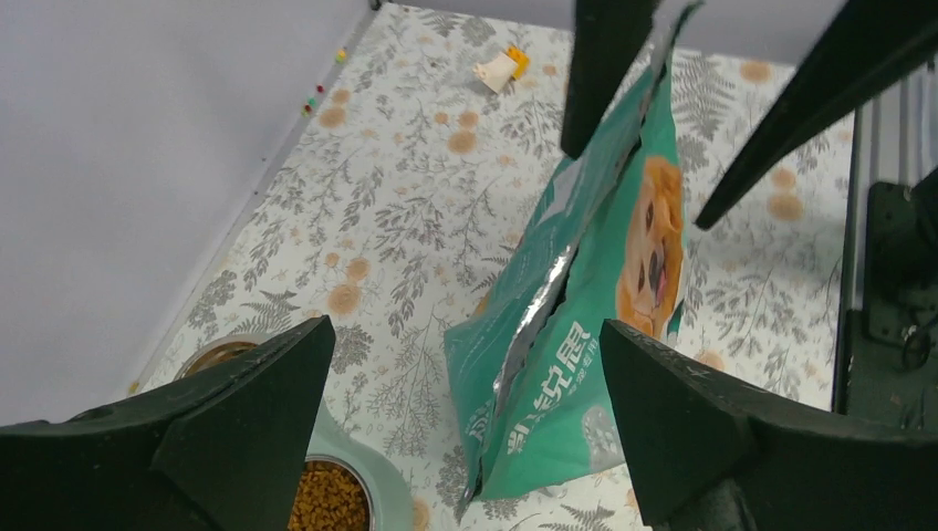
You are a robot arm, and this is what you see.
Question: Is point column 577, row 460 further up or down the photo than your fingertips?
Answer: Down.

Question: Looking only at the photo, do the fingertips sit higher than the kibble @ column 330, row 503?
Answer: Yes.

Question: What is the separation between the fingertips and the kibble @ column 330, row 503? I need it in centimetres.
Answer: Around 37.5 cm.

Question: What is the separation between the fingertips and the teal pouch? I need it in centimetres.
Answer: Around 7.6 cm.

